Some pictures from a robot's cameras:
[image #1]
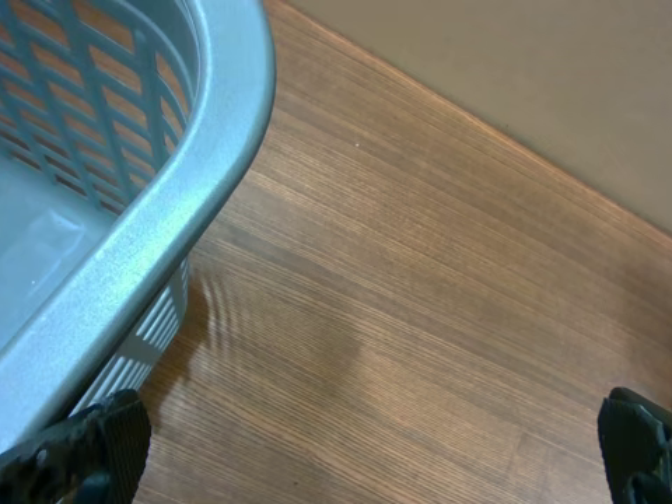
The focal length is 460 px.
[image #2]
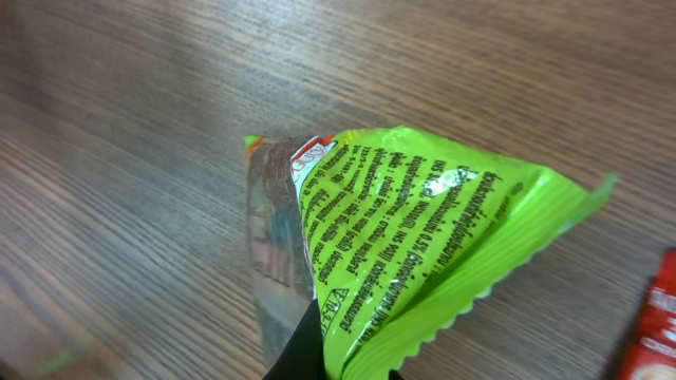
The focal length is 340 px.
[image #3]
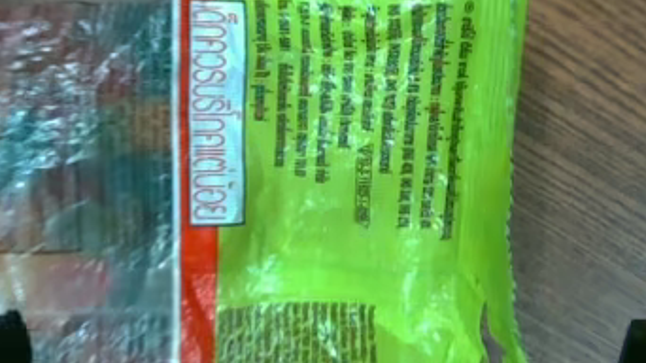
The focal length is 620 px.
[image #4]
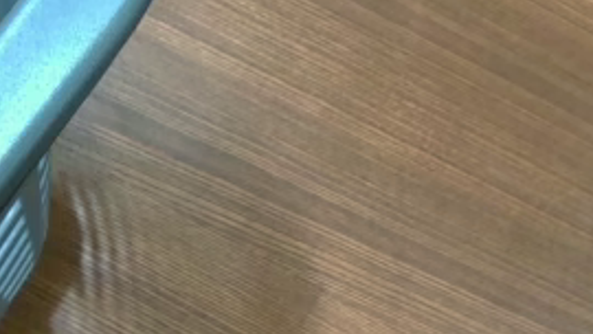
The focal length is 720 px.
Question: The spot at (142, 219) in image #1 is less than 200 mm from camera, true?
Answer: yes

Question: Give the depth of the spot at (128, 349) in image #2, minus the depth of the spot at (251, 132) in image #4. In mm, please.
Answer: -155 mm

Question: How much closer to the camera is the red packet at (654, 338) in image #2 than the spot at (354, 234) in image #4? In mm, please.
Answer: 261 mm

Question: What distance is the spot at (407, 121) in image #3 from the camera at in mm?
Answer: about 136 mm

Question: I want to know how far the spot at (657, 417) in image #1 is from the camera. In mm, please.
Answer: about 72 mm

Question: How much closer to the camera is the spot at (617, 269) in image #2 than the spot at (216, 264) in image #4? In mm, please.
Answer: 240 mm

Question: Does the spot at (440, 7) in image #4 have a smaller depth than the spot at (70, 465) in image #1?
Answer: no

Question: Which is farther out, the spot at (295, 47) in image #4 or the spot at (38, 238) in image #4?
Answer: the spot at (295, 47) in image #4

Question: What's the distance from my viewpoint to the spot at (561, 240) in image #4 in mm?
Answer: about 426 mm

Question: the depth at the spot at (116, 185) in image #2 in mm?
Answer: about 232 mm

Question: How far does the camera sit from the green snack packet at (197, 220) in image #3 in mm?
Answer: about 141 mm

